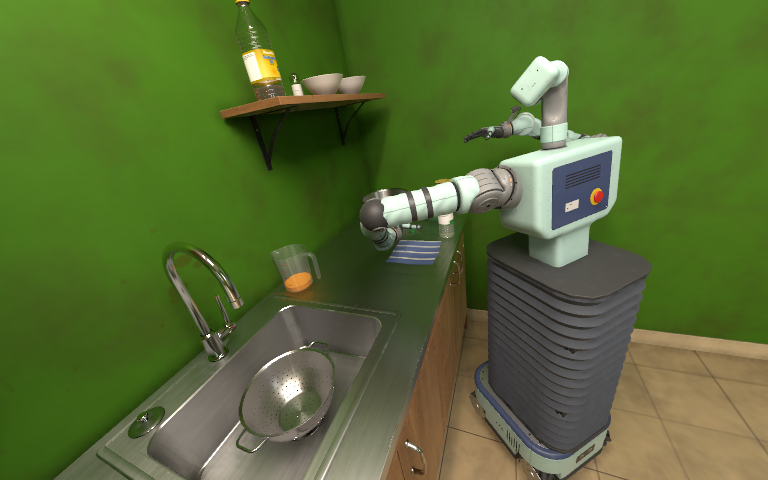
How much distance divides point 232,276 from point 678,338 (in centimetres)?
223.2

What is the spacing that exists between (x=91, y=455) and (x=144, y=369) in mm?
167

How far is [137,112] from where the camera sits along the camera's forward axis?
646 millimetres

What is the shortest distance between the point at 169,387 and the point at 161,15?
94.2 cm

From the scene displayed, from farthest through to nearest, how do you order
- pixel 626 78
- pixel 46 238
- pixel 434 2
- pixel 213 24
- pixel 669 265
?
pixel 669 265 → pixel 434 2 → pixel 626 78 → pixel 213 24 → pixel 46 238

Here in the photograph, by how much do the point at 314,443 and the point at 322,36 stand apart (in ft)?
5.237

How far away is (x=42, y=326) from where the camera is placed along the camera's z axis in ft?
1.704

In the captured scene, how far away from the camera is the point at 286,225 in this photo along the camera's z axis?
1.097m

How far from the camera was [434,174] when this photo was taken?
157.8 cm

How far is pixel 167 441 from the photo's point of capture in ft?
1.967

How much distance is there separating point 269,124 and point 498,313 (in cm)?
111.0

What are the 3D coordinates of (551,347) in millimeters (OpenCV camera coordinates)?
(505, 324, 816)

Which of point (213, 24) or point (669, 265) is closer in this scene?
point (213, 24)

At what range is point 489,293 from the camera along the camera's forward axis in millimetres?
1029

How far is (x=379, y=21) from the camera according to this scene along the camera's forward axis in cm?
133.4

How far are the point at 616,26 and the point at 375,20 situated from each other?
3.350 feet

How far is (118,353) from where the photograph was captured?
2.046 ft

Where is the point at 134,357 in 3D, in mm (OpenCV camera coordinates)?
(-600, 283, 651)

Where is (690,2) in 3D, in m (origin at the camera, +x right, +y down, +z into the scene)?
(1.088, -0.843, 0.960)

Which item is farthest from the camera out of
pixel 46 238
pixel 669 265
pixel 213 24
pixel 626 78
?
pixel 669 265

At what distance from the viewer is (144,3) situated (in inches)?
25.73

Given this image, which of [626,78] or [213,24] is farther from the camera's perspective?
[626,78]

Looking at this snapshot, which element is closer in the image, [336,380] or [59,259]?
[59,259]
